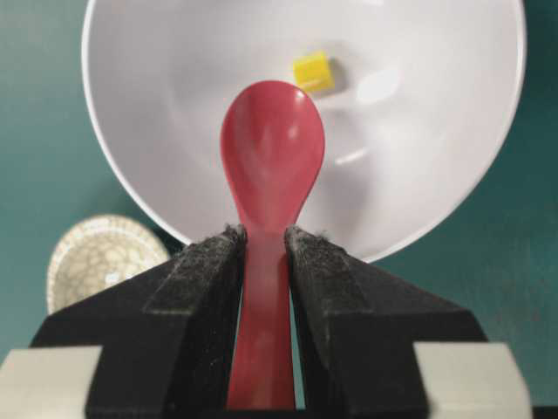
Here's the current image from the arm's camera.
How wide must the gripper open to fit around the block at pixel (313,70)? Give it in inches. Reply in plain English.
The real-world width of the block at pixel (313,70) is close to 0.6 inches.
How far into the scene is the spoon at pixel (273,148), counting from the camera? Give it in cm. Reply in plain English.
The depth of the spoon at pixel (273,148) is 18.7 centimeters.
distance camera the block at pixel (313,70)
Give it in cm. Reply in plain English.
From where the picture was taken, the block at pixel (313,70) is about 23.3 centimeters away.
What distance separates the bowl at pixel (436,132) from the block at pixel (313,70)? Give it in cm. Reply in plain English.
The bowl at pixel (436,132) and the block at pixel (313,70) sit about 5.6 centimeters from each other.
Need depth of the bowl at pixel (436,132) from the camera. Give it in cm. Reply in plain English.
Looking through the camera, the bowl at pixel (436,132) is about 21.7 centimeters away.
